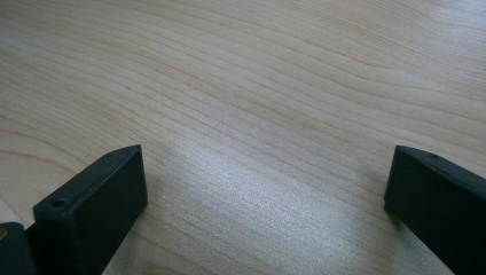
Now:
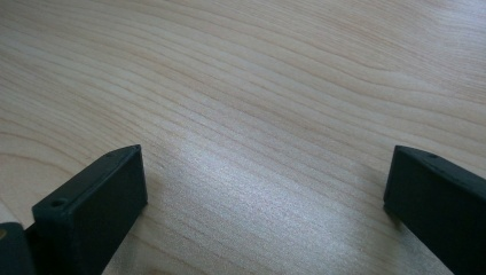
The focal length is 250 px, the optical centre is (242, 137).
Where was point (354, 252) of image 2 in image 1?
[352, 247]
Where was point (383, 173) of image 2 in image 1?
[381, 169]
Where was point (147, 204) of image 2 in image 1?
[147, 203]
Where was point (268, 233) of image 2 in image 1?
[267, 228]
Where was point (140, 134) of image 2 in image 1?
[139, 132]
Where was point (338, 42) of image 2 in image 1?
[336, 40]
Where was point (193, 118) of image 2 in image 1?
[192, 115]
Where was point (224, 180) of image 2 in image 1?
[222, 176]
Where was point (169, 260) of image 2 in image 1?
[168, 256]
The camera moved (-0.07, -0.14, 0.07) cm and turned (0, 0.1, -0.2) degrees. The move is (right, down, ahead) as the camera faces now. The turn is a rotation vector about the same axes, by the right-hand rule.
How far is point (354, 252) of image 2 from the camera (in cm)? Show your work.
Match in image 1: (352, 247)
Lens distortion: small
With the camera's turn undone = (352, 247) rotated by (0, -0.1, 0.2) degrees = (351, 247)
Disparity in y = 247 - 252 = -5 px, too small to triangulate
Depth by eye ≈ 9.0 cm
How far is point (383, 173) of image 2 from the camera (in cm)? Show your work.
Match in image 1: (381, 169)
Lens distortion: small
With the camera's turn undone = (381, 169) rotated by (0, -0.1, 0.2) degrees = (380, 169)
Disparity in y = 169 - 173 = -4 px, too small to triangulate
Depth by eye ≈ 10.3 cm
